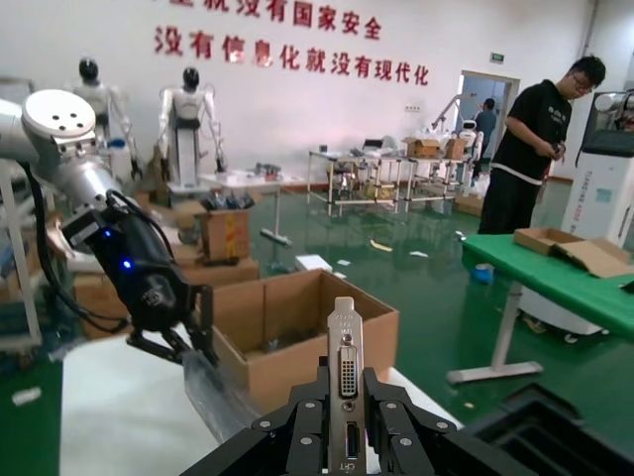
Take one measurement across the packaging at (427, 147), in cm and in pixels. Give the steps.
Physical span ~ 41.8 cm
Endpoints: (407, 147), (440, 147)
Apparent span = 440 - 407 = 33 px
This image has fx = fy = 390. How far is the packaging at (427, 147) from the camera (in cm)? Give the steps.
Distance = focal length * physical span / apparent span = 390 * 41.8 / 33 = 494.0 cm
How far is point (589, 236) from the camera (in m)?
2.181
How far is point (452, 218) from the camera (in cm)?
489.3
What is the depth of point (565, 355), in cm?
210.6
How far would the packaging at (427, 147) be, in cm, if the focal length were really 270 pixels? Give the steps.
Distance = focal length * physical span / apparent span = 270 * 41.8 / 33 = 342.0 cm
